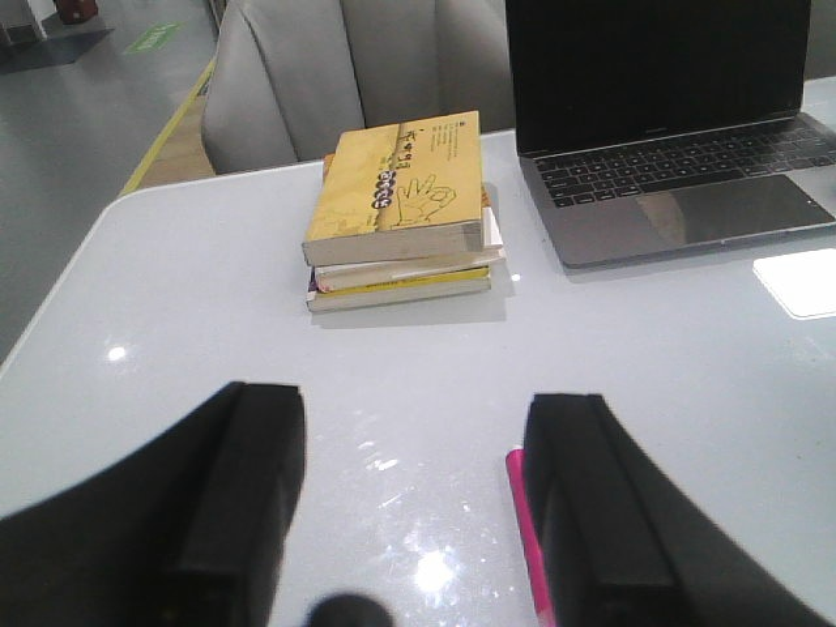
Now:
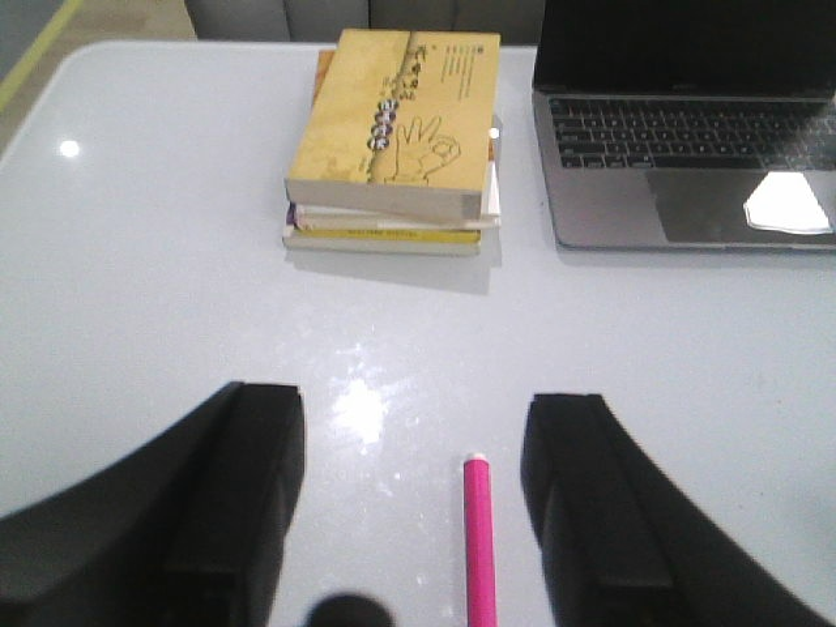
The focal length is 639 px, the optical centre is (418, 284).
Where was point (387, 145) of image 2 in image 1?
[389, 203]
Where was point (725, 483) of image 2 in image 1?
[777, 440]
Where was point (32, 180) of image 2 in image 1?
[78, 300]
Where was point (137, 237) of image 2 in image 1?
[174, 327]
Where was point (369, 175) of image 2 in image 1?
[376, 226]
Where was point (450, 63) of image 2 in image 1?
[437, 137]
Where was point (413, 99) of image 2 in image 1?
[408, 167]
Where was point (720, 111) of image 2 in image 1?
[694, 142]
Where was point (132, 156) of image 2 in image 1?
[166, 267]
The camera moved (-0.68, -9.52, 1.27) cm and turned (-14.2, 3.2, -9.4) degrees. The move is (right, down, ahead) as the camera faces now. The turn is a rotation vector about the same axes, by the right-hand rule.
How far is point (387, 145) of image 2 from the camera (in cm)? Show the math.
In image 1: (389, 203)
Lens distortion: small
Without the rotation = (389, 203) rotated by (14.2, -3.2, 9.4) degrees = (378, 26)
Disparity in y = 26 − 145 = -119 px
Pixels from centre = 26 − 284 = -258 px
Depth = (focal length × move down − pixels from centre × move ahead) / disparity = (639 × (-9.52) − (-258) × 1.27) / (-119) = (-6083.28 − (-327.66)) / (-119) = -5755.62 / (-119) = 48.4 cm
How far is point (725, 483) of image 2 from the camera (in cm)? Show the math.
In image 1: (777, 440)
Lens distortion: small
Without the rotation = (777, 440) rotated by (14.2, -3.2, 9.4) degrees = (704, 327)
Disparity in y = 327 − 483 = -156 px
Pixels from centre = 327 − 284 = 43 px
Depth = (focal length × move down − pixels from centre × move ahead) / disparity = (639 × (-9.52) − 43 × 1.27) / (-156) = (-6083.28 − 54.61) / (-156) = -6137.89 / (-156) = 39.3 cm
